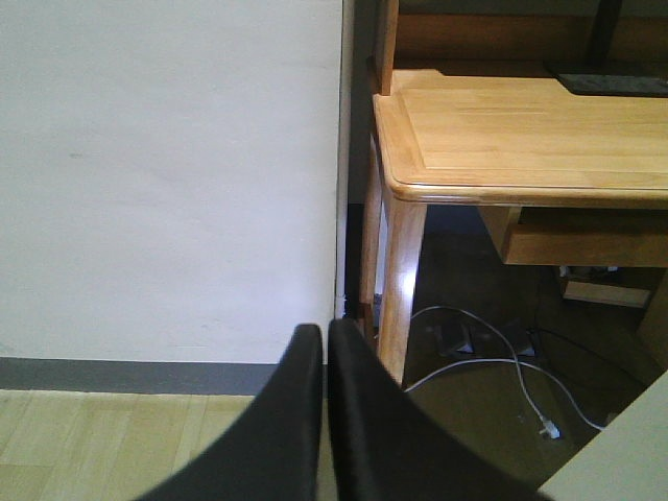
How far from the white wall at 168,177 is the point at 353,358? Tell me briefly. Roughly 883 mm.
camera to the white wall at 168,177 distance pls
Answer in a sentence. I'd say 927 mm.
Determine the distance from the point at 485,396 to the point at 258,470. Answer in a sentence. That's roughly 1329 mm.
Let me know the depth of the point at 166,419. Tell me briefly. 1184 mm.
